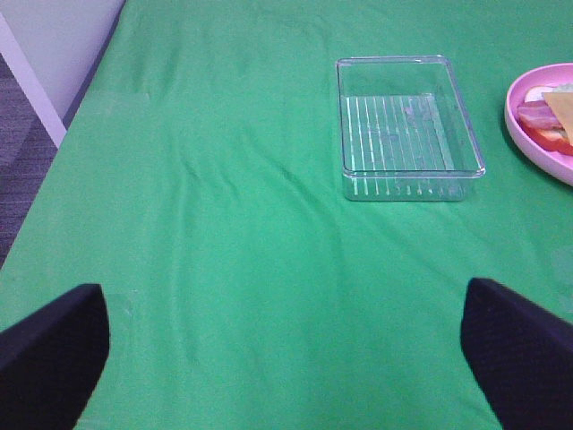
Pixel <364, 297> — depth? 15.3 in
Pixel <71, 391> — depth? 4.0 in
Pixel <492, 210> — depth? 17.6 in
Pixel <252, 167> — depth? 19.5 in
